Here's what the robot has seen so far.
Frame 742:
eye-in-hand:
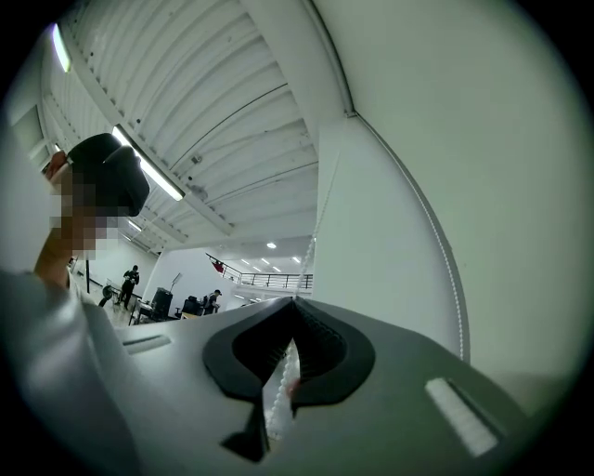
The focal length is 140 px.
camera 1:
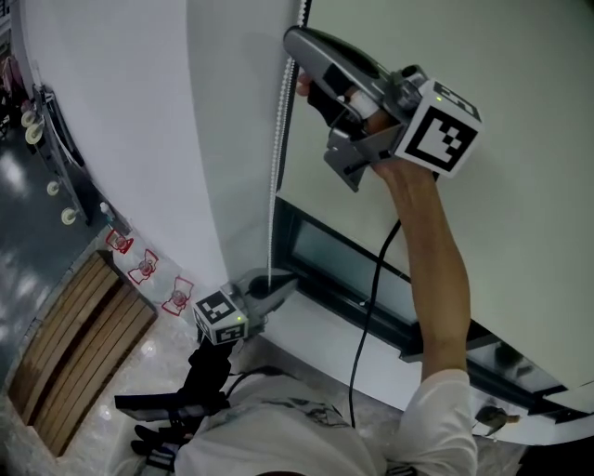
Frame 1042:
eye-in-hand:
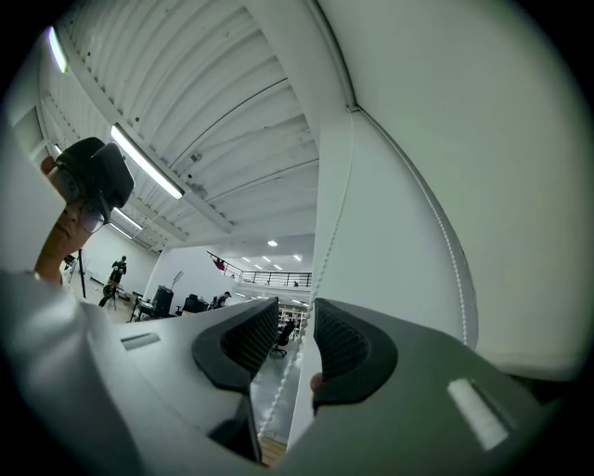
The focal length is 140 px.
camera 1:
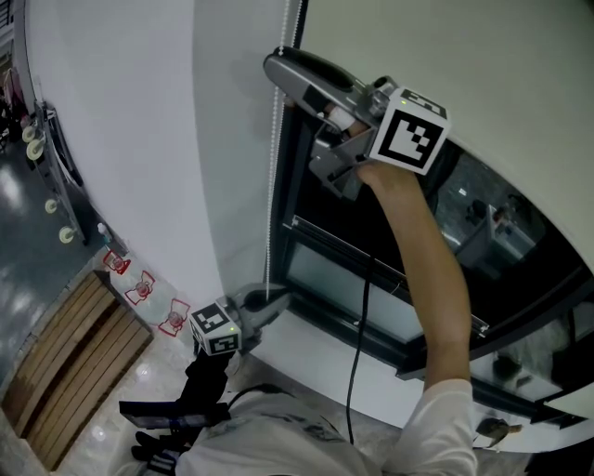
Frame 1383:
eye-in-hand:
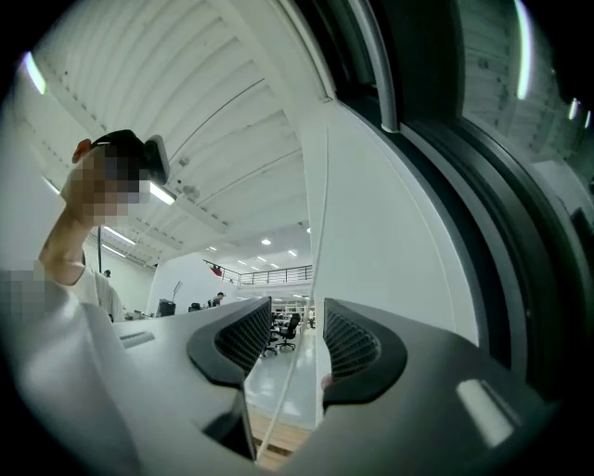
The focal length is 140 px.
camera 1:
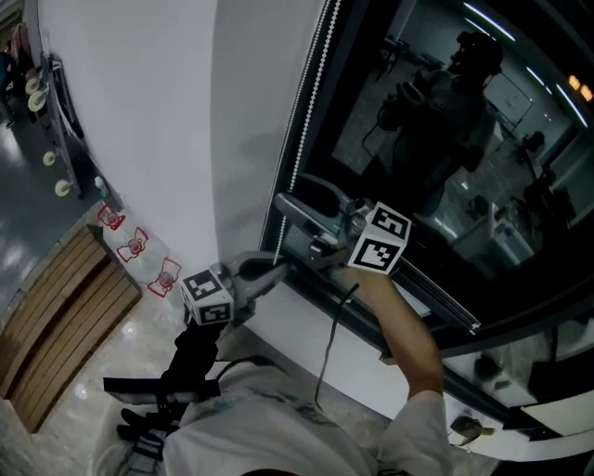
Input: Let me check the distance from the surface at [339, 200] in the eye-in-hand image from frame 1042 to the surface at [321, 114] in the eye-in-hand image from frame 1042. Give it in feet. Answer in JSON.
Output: {"answer_ft": 2.6}
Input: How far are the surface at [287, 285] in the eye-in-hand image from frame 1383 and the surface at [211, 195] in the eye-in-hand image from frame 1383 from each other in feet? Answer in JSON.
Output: {"answer_ft": 15.2}
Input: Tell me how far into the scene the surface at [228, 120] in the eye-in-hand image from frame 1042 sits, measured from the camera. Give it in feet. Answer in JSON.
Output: {"answer_ft": 3.1}
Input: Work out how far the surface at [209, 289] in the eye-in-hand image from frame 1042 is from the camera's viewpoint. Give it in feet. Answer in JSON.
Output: {"answer_ft": 15.0}
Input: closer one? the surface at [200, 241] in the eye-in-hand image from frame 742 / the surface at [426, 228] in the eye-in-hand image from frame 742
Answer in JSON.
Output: {"answer": "surface at [426, 228] in the eye-in-hand image from frame 742"}
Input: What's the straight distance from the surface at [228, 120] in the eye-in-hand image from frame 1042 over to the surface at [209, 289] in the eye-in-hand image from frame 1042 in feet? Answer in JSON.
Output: {"answer_ft": 18.1}
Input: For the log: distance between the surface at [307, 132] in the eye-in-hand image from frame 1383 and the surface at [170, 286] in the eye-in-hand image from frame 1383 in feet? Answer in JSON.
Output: {"answer_ft": 18.1}
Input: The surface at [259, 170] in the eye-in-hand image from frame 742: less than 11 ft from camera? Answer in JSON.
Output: {"answer": true}
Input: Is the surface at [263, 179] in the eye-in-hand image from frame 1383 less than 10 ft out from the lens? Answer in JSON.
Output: {"answer": true}
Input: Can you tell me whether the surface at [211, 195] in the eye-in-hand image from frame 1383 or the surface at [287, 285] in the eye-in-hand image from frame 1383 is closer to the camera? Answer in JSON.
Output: {"answer": "surface at [211, 195] in the eye-in-hand image from frame 1383"}
